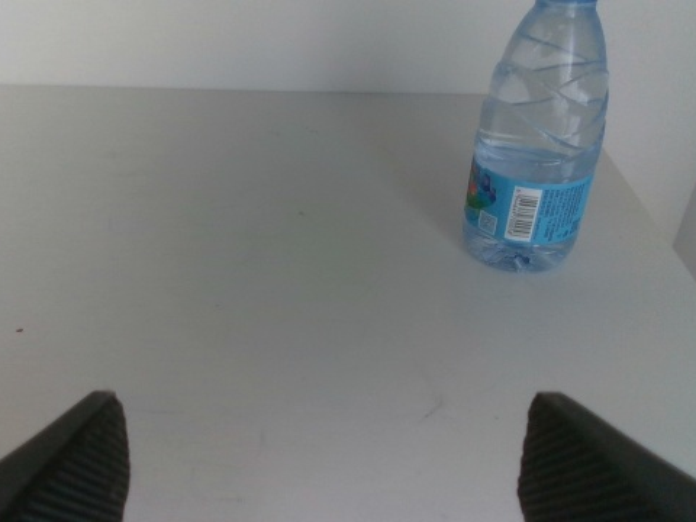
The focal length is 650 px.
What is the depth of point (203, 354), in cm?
34.3
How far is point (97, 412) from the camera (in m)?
0.103
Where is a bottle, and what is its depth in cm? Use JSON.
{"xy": [544, 109], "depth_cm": 32.9}
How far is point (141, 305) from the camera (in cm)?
37.4
